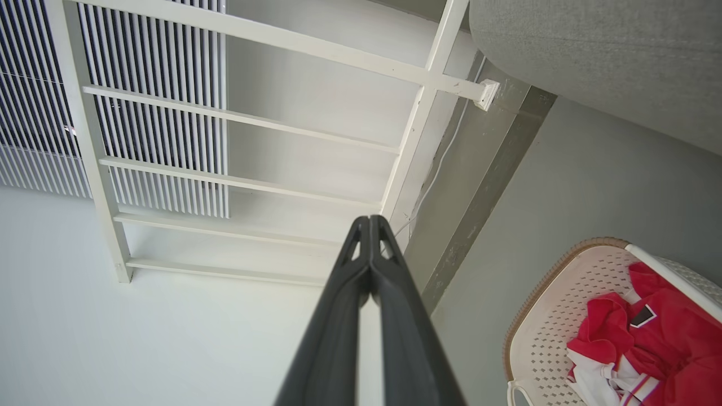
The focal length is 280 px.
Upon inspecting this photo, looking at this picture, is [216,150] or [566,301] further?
[216,150]

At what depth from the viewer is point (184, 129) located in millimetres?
790

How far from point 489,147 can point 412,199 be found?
0.474 m

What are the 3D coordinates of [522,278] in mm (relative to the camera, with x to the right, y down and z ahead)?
(357, 169, 602)

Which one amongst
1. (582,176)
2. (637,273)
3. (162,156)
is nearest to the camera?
(637,273)

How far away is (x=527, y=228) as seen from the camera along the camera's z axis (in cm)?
61.1

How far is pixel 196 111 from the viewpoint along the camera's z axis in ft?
2.233

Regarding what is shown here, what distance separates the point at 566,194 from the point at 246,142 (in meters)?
0.952

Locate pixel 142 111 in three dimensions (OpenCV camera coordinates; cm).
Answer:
(-60.7, -25.1, 74.4)

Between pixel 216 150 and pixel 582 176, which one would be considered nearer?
pixel 582 176

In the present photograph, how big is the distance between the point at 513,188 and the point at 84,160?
1.150 m

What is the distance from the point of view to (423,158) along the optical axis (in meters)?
1.033

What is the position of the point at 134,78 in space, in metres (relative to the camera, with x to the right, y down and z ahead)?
(-0.588, -0.321, 0.690)

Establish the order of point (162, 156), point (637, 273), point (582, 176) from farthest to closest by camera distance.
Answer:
point (162, 156)
point (582, 176)
point (637, 273)

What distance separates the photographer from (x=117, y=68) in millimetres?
668

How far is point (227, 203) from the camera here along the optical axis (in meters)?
0.975

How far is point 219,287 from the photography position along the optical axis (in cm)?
101.7

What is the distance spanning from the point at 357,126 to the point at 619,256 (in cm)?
80.5

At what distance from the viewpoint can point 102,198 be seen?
0.804m

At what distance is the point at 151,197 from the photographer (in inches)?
37.31

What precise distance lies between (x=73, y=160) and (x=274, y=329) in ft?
3.053

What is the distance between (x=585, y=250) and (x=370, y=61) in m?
0.564
